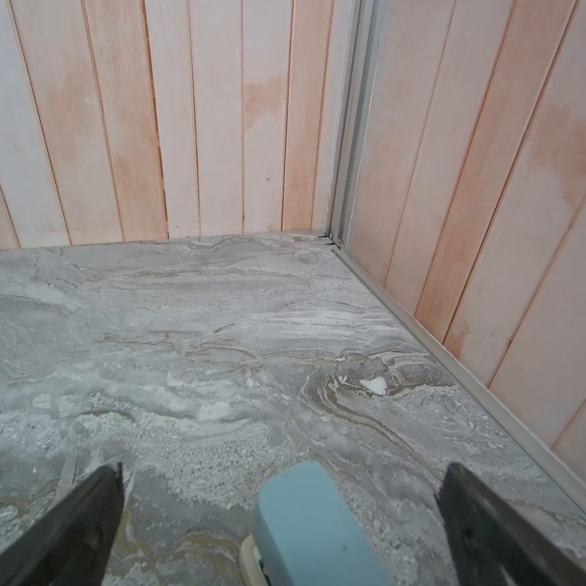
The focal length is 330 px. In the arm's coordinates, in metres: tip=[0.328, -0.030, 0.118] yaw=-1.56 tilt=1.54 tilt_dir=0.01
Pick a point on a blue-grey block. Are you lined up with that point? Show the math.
Blue-grey block: pixel (319, 558)
Where the gripper would land, going straight down: (280, 578)
Error right in the picture ≈ 0.014 m
Error up in the picture ≈ 0.006 m
Picture right, in the arm's axes = (cos(yaw), sin(yaw)) = (cos(-1.56), sin(-1.56)) = (0.011, -1.000)
Picture up, in the arm's axes = (-sin(yaw), cos(yaw)) = (1.000, 0.011)
Move = error right * picture right + error up * picture up = 0.014 * (0.011, -1.000) + 0.006 * (1.000, 0.011) = (0.006, -0.014) m
Goal = tip + move = (0.328, -0.030) + (0.006, -0.014) = (0.334, -0.044) m
Distance to move = sqrt(0.006^2 + (-0.014)^2) = 0.015 m
Lined up (within 0.02 m)? 0.015 < 0.02, so yes
